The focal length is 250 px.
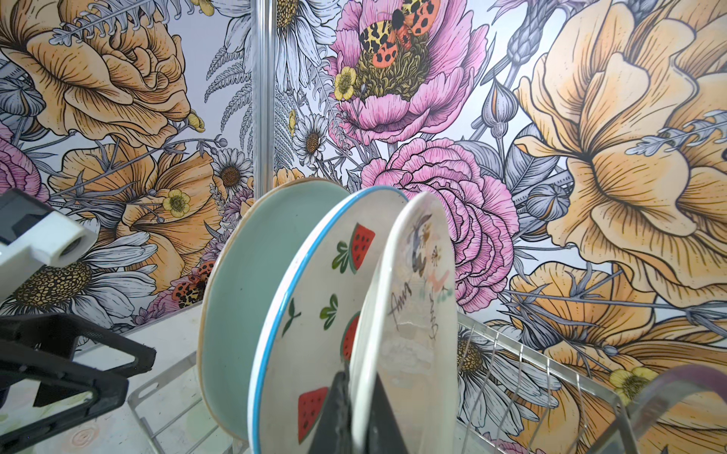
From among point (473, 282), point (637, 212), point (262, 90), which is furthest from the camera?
point (262, 90)

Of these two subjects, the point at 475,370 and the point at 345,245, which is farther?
the point at 475,370

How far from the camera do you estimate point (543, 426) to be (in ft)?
1.454

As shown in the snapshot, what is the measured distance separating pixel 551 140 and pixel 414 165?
0.207 metres

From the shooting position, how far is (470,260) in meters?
0.459

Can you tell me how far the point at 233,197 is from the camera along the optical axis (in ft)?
2.371

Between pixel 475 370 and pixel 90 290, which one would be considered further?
pixel 90 290

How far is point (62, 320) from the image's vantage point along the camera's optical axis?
0.713 feet

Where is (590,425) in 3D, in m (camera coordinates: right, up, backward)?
(0.369, -0.271, -0.399)

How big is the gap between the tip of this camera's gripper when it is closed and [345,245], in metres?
0.087

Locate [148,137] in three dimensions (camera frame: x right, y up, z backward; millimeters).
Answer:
(-433, 203, -531)

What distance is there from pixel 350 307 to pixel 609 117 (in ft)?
1.289

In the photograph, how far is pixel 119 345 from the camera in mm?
231

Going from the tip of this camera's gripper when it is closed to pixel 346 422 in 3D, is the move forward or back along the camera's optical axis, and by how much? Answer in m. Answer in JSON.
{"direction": "back", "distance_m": 0.025}

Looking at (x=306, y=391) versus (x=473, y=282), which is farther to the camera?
(x=473, y=282)

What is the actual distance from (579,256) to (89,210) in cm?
85.9

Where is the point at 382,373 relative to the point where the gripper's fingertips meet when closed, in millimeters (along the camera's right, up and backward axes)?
(13, -5, -19)

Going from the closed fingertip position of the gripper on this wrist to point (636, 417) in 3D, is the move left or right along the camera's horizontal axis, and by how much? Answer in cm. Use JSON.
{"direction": "right", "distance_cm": 22.3}

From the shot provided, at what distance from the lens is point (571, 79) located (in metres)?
0.330

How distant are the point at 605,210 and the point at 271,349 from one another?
0.438m

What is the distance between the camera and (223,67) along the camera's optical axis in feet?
1.930

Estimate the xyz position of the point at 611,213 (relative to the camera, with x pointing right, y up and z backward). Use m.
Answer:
(0.335, 0.033, -0.334)

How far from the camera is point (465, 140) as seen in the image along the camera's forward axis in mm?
423

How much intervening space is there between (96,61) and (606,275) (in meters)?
0.866

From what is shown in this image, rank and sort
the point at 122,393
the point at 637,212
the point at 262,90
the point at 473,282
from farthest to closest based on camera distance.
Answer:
the point at 262,90 > the point at 473,282 > the point at 637,212 > the point at 122,393

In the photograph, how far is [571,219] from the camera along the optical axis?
0.360 m

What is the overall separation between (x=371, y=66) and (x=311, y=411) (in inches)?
21.16
